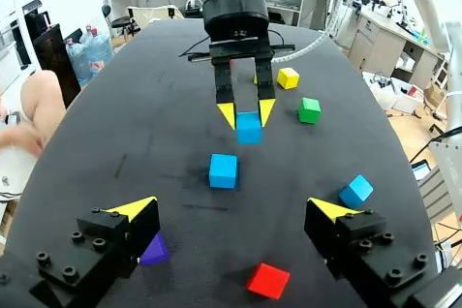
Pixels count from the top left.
### If the arm slides the green cube @ [309, 111] to the left in the image, does that move it toward or away from the purple cube @ [156, 253]?
[1] away from
[2] toward
[2]

### If you traced a finger across the picture starting from its left side, would it hit the purple cube @ [156, 253] after the green cube @ [309, 111]?
[1] no
[2] yes
[1]

### Sweeping a ruler's edge bottom-to-top across the picture, which object does it meet first, the red cube @ [267, 282] or the green cube @ [309, 111]?
[1] the red cube
[2] the green cube
[1]

### With view-space z negative in front of the camera, would the blue cube @ [223, 170] or the yellow cube @ [287, 76] have a z of smaller magnitude? Choose the blue cube @ [223, 170] or the yellow cube @ [287, 76].
[1] the yellow cube
[2] the blue cube
[2]

